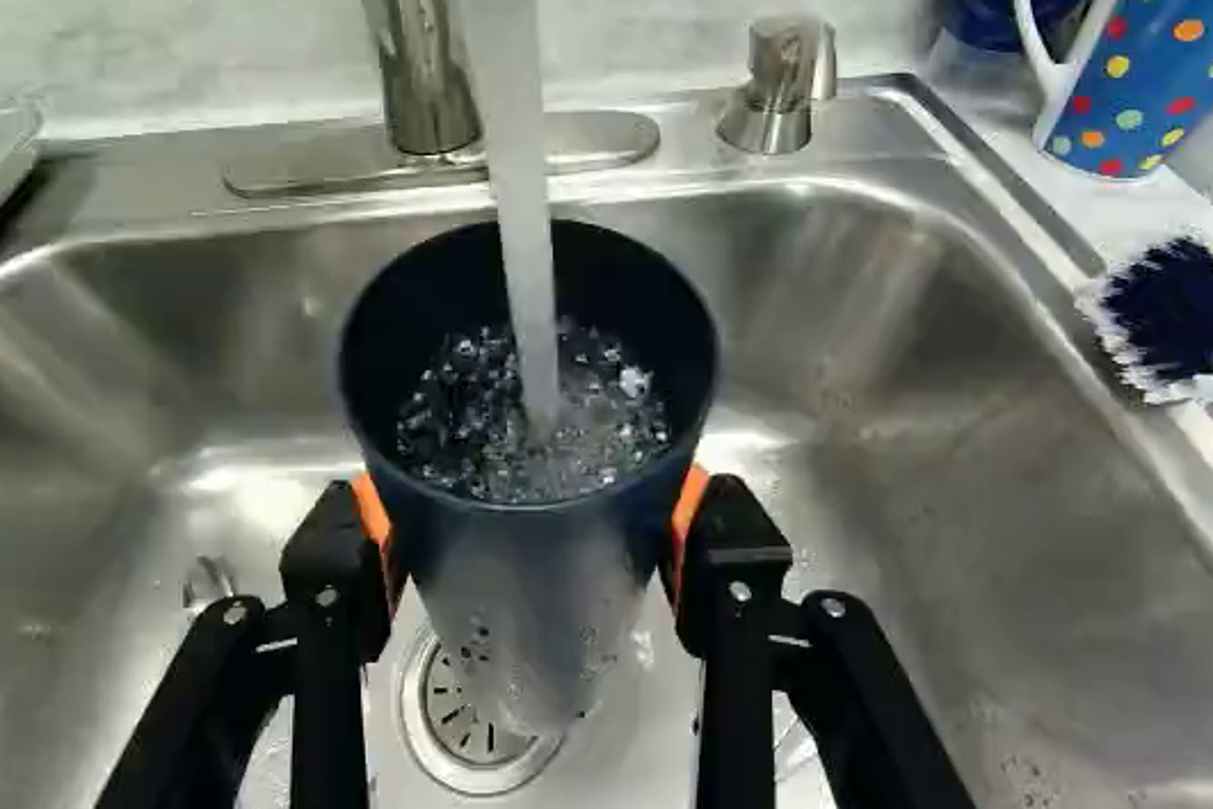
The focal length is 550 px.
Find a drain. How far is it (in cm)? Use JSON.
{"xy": [464, 750], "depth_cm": 33.3}
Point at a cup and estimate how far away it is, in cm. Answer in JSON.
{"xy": [1138, 49], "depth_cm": 24.3}
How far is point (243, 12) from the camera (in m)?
0.336
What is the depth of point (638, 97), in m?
0.362
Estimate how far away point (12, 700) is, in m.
0.289
